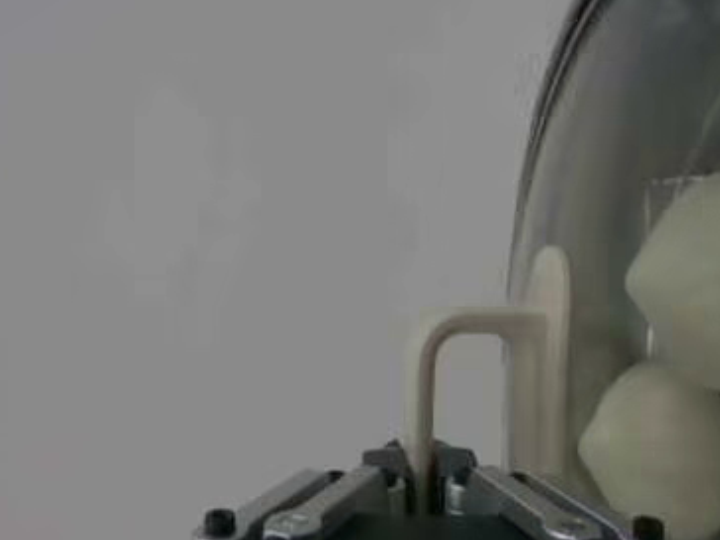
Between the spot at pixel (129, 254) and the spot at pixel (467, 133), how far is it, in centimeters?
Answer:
29.2 cm
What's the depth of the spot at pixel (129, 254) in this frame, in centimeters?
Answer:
53.5 cm
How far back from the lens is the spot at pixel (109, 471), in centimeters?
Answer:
52.0 cm
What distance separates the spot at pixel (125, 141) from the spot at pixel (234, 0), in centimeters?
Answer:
14.6 cm
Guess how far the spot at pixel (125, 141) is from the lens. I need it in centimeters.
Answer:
54.3 cm
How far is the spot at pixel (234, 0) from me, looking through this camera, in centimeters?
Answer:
55.3 cm
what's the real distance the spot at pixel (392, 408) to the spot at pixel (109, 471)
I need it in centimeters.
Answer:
23.1 cm
